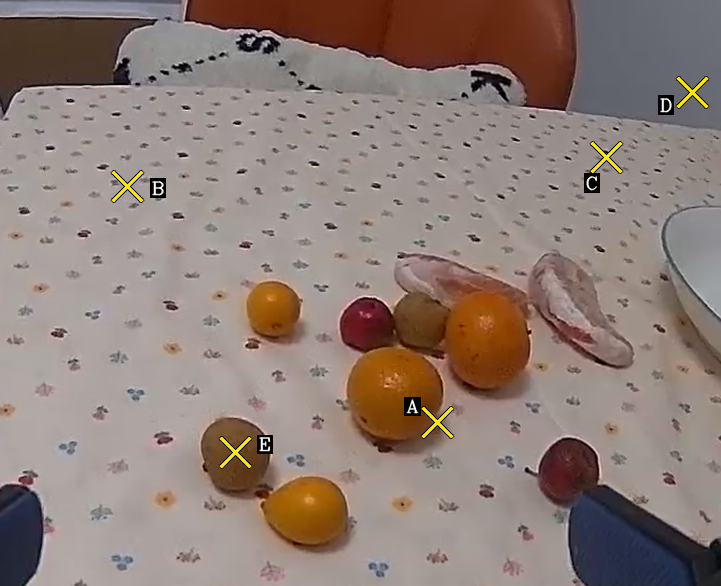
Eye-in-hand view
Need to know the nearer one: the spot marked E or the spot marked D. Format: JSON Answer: {"answer": "spot marked E"}
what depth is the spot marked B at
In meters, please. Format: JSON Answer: {"answer_m": 0.470}
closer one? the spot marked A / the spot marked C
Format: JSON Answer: {"answer": "spot marked A"}
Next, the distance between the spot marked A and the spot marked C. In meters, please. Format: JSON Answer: {"answer_m": 0.401}
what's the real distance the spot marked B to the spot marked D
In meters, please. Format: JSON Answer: {"answer_m": 1.343}
